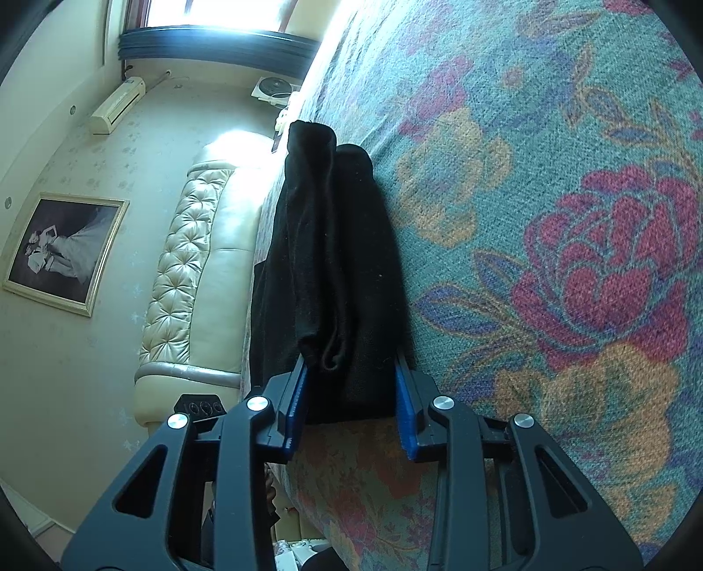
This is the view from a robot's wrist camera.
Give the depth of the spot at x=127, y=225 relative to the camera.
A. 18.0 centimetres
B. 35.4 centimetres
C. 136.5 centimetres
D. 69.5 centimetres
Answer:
C. 136.5 centimetres
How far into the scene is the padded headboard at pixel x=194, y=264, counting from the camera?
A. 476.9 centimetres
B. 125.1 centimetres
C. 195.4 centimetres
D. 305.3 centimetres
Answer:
B. 125.1 centimetres
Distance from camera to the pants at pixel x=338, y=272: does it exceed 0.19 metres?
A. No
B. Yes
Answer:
A. No
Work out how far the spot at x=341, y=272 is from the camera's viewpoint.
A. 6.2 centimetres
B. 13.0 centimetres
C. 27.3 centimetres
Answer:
B. 13.0 centimetres
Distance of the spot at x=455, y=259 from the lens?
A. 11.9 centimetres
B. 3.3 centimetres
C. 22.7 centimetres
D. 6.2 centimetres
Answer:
A. 11.9 centimetres
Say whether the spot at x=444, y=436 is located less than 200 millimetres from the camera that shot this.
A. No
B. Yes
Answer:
B. Yes
